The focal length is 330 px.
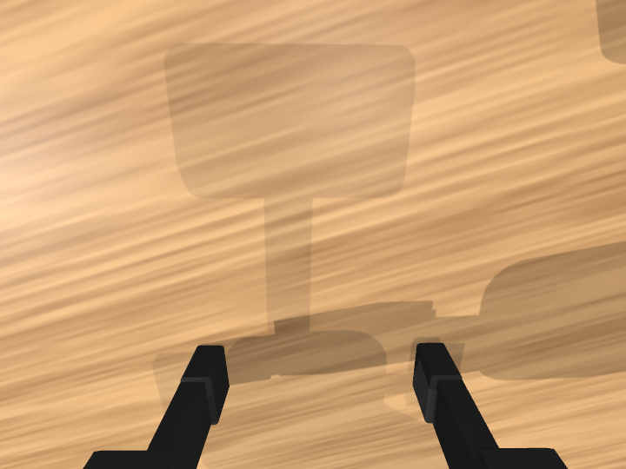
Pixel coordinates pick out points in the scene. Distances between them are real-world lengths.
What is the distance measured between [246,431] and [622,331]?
153 mm

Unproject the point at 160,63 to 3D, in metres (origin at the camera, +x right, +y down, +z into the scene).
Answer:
(-0.040, -0.045, 0.087)

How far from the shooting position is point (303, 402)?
0.134 meters

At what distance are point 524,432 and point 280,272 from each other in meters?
0.132

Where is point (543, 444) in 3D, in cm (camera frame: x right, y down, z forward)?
(10.4, 9.4, 14.8)

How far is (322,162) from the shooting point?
0.098 meters

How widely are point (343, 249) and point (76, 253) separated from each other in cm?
8.7

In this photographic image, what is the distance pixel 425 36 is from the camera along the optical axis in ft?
0.284

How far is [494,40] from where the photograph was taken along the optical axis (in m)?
0.087

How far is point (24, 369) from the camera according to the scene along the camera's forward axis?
0.405 feet

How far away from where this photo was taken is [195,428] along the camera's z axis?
9.8 centimetres

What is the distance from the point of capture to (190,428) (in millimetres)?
95

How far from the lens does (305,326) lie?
4.72 inches

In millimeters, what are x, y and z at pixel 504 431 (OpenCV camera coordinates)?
(84, 86, 144)

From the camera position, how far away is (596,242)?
11.1cm
